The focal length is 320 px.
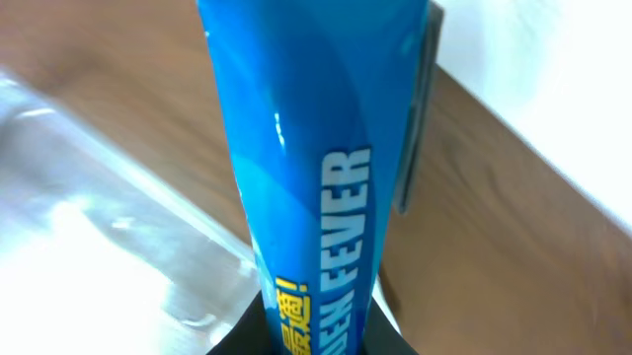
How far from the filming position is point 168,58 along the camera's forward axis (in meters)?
0.356

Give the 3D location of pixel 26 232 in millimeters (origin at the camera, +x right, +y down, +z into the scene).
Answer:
(-294, 58, 325)

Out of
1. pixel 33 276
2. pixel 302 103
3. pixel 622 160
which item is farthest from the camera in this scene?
pixel 622 160

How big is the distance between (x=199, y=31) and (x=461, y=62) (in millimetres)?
311

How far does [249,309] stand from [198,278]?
327mm

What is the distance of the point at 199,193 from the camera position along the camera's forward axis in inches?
14.30

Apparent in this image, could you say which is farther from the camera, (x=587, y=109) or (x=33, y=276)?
(x=587, y=109)

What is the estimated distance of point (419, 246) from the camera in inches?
16.71

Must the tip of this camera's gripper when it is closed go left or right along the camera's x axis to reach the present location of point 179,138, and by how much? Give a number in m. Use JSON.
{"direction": "left", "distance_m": 0.150}

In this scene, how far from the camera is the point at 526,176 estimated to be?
1.524 ft

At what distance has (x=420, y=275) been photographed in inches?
16.71

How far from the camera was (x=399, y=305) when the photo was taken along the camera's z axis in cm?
41.7

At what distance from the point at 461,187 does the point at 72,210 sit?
470mm

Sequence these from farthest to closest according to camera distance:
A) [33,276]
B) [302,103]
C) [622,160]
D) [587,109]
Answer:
[622,160]
[587,109]
[33,276]
[302,103]

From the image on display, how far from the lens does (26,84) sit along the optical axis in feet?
1.070

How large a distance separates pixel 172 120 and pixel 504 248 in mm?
471

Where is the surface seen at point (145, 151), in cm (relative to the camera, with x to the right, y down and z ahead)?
(-18.4, -2.7, 35.1)

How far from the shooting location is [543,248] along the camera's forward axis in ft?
1.545

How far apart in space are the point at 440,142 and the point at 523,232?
0.615 feet

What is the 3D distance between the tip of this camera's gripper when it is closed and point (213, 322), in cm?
32.2

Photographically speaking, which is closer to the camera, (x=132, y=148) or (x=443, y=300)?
(x=132, y=148)

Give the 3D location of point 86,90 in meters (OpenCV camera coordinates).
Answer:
(-0.242, -0.092, 0.338)

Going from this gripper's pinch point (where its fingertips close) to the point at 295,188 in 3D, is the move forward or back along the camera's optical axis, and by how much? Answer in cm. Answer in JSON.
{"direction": "back", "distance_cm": 4.3}

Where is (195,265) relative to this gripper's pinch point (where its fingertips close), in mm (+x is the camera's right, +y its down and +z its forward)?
(-133, 67, 267)

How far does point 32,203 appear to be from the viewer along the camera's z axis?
32.6cm

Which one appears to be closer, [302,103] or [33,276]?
[302,103]

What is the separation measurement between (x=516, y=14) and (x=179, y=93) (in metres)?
0.348
